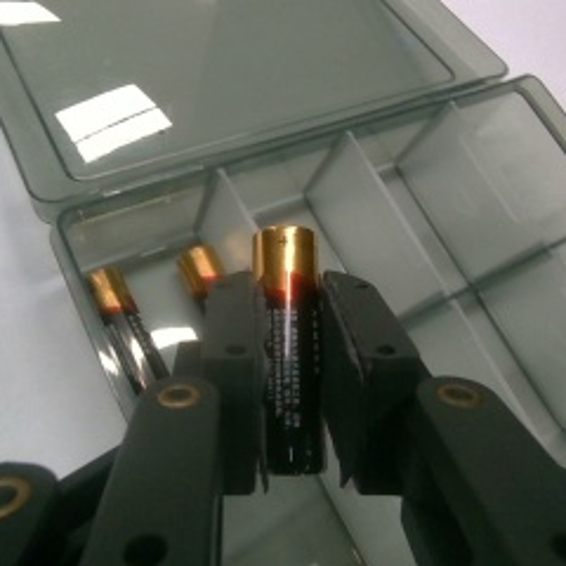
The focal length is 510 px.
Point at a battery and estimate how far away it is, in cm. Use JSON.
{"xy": [286, 354], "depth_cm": 9.4}
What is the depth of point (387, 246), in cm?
16.9
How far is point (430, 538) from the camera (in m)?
0.06
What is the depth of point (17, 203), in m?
0.17
